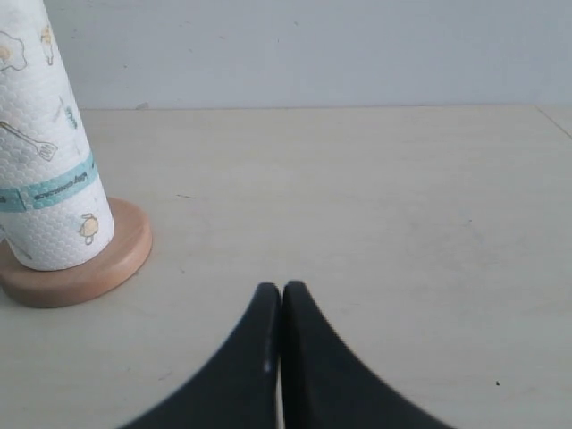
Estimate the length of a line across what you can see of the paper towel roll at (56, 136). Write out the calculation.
Actual size ≈ 17.5 cm
Edge pixels: (56, 45), (56, 269)
Size in the image = 269 − 45 = 224 px
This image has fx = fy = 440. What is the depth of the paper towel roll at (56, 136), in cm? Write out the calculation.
Depth = focal length × actual size ÷ size in the image = 440 × 17.5 ÷ 224 = 34.4 cm
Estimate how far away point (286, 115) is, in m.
0.663
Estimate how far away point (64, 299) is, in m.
0.356
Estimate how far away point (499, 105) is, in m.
0.678
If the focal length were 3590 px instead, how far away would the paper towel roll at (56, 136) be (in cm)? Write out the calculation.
Depth = focal length × actual size ÷ size in the image = 3590 × 17.5 ÷ 224 = 280.5 cm
